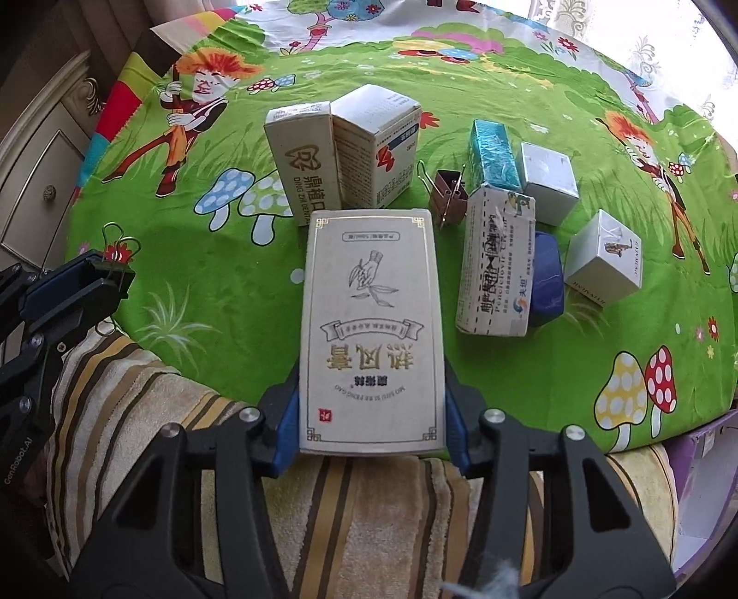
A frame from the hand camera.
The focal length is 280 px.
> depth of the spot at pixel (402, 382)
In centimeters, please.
Its depth is about 9.3cm.
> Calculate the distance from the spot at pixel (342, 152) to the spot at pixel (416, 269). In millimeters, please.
About 78mm apart.
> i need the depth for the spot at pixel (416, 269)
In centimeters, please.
Approximately 10.7cm.
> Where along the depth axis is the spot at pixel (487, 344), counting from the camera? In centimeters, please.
14.8cm.
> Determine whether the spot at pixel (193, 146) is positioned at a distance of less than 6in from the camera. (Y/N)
N
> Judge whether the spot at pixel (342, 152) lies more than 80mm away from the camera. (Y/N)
Y
